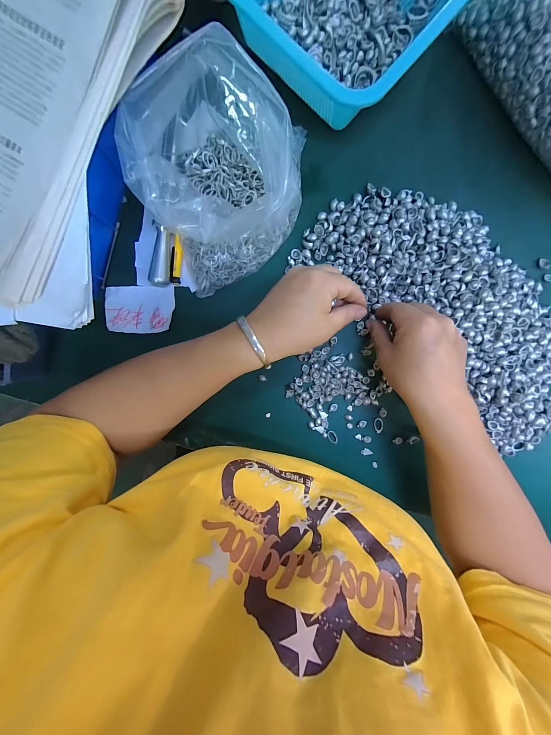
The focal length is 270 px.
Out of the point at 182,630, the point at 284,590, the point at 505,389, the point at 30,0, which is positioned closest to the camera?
the point at 182,630

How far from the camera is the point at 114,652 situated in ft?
0.346

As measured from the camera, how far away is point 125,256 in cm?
32.3

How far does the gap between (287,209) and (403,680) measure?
361 millimetres

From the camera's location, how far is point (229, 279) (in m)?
0.308

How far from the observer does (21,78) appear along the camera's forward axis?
191mm

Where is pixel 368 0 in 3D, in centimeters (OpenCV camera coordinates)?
(9.6, -38.1, 28.5)

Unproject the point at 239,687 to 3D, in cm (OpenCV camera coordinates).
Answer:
(-1.5, 13.2, 11.3)

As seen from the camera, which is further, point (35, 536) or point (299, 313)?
point (299, 313)

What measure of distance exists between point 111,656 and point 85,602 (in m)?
0.024

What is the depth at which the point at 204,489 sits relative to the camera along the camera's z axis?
0.185 metres

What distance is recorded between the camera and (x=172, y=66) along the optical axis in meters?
0.207

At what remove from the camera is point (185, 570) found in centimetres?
13.7

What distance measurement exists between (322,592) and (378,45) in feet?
1.620

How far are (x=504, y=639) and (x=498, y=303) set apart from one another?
28.6 centimetres

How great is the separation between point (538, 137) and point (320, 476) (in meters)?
0.405

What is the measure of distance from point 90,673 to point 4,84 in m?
0.344

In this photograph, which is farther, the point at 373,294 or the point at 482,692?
the point at 373,294

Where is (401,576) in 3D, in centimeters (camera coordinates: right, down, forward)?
(8.4, 14.0, 18.4)

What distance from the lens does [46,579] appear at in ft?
0.405

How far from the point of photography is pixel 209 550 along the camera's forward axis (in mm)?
152

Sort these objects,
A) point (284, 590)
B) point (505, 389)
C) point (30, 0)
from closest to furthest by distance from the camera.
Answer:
point (284, 590) → point (30, 0) → point (505, 389)

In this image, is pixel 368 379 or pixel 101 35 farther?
pixel 368 379
